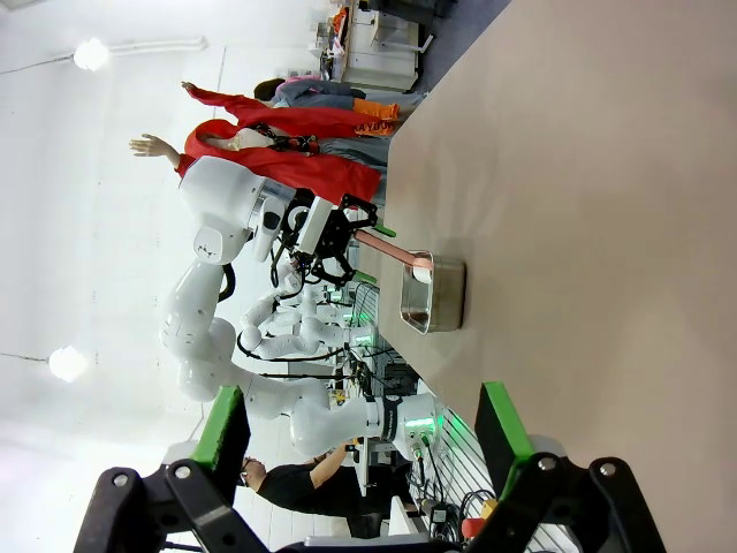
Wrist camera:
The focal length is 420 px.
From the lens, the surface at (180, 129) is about 14.3 ft away.
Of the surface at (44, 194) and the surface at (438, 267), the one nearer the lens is the surface at (438, 267).
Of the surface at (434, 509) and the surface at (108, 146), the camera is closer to the surface at (434, 509).
